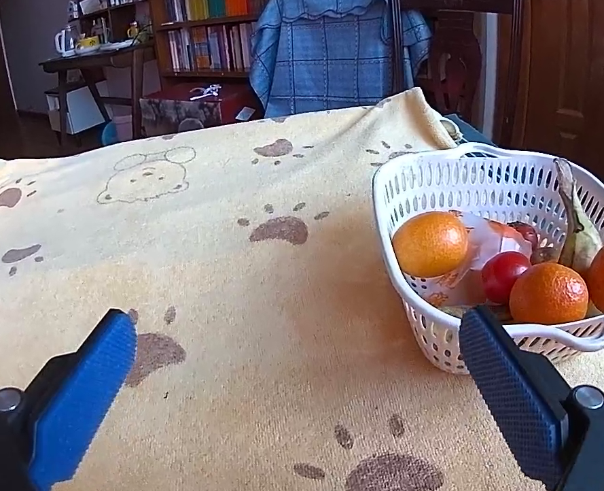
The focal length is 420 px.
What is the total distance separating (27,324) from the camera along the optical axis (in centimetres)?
25.2

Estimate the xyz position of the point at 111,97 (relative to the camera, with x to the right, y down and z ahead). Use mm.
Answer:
(-1427, -1065, 2737)

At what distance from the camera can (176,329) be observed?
0.844 ft

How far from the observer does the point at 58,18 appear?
283.4 cm

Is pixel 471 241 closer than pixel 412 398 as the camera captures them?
No

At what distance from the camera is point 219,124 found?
1.51m

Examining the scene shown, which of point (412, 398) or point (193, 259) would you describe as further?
point (193, 259)

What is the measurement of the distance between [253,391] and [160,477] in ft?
0.23

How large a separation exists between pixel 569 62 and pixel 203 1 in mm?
1632

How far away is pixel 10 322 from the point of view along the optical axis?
251 millimetres

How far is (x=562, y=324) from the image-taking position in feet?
0.49

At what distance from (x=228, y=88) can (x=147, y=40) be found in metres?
0.71

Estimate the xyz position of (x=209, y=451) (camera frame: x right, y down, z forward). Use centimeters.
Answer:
(-4.5, 10.5, 18.9)

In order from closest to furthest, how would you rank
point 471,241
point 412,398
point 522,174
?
point 412,398 < point 471,241 < point 522,174

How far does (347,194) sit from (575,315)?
0.23 m

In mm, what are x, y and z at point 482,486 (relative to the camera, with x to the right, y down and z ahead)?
(83, 116, 160)

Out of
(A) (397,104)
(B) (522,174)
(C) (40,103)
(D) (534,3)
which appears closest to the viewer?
(B) (522,174)

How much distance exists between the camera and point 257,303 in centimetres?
27.3

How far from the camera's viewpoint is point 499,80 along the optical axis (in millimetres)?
1309

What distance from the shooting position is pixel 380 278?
11.13 inches

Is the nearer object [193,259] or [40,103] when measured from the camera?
[193,259]

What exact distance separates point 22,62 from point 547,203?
17.004 feet

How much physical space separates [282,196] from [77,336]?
0.697 feet
